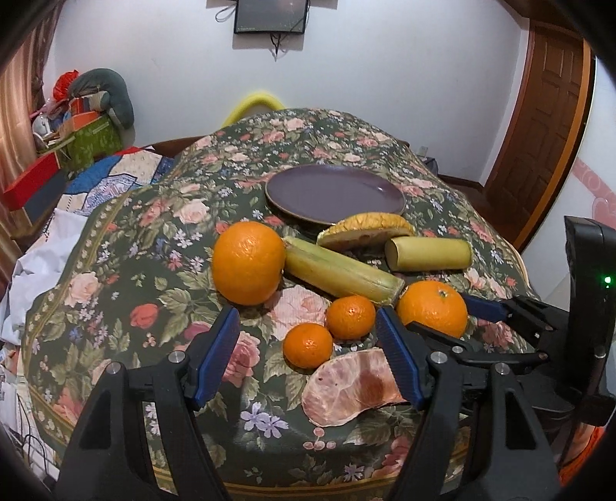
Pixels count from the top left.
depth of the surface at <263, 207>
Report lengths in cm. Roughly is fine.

approx. 29 cm

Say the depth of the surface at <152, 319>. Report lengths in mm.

approx. 153 mm

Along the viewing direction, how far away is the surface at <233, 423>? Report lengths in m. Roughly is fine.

approx. 0.11 m

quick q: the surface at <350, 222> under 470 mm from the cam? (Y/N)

Y

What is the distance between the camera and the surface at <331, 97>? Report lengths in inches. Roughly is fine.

approx. 50 in

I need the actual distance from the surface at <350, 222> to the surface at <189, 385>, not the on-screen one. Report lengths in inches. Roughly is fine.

approx. 7 in

